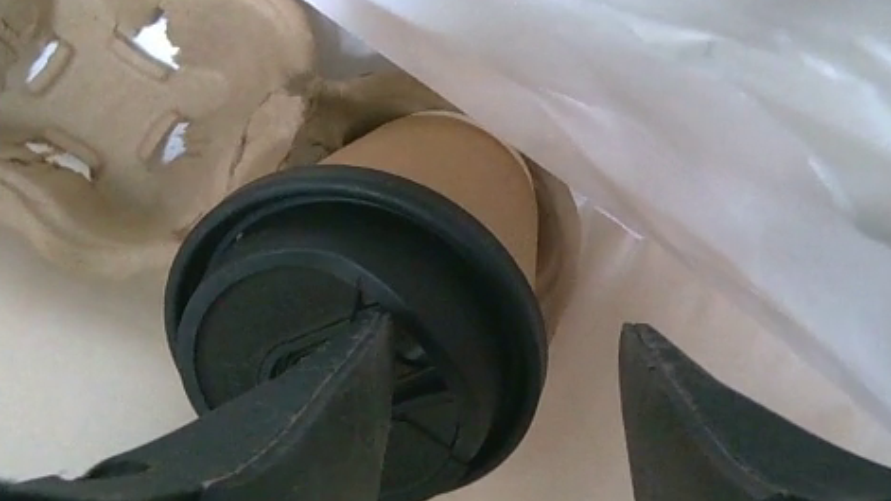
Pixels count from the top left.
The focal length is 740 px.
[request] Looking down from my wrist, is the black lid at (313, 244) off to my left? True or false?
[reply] true
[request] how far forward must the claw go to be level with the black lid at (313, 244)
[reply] Looks like 12 mm.
